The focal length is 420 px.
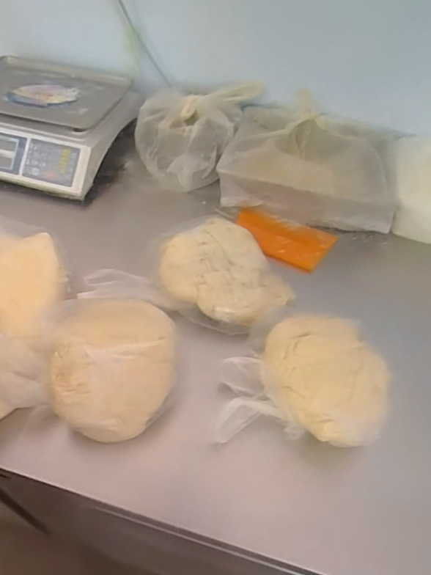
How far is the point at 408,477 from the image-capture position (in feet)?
2.239

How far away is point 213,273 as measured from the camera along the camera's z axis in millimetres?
657

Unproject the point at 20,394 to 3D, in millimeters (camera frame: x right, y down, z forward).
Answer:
(-240, 131, 516)

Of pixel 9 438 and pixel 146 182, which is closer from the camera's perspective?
pixel 9 438

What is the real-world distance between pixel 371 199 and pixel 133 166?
20.02 inches

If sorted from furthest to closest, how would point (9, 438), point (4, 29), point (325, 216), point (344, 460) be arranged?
1. point (4, 29)
2. point (325, 216)
3. point (344, 460)
4. point (9, 438)

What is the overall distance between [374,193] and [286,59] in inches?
19.69

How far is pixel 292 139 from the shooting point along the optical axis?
0.908 meters

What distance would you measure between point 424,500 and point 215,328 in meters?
0.425

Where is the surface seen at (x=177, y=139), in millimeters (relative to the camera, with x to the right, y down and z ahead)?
(-73, -286, 810)

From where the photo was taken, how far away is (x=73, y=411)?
49.4cm

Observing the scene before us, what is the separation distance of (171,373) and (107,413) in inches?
3.54

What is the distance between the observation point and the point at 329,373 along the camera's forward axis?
533 millimetres

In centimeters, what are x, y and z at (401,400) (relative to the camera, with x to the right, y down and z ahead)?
(32.7, 19.8, 73.7)

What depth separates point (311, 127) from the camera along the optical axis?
0.899m

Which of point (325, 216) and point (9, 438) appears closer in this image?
point (9, 438)

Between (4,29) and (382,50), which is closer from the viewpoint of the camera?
(382,50)

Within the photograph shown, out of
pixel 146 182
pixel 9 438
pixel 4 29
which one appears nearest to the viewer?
pixel 9 438

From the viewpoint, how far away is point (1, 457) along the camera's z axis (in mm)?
558

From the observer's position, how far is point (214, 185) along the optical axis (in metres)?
0.886

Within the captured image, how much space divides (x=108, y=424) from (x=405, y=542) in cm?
48.6

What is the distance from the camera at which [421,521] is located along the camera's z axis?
641 millimetres

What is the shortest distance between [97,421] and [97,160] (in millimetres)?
559
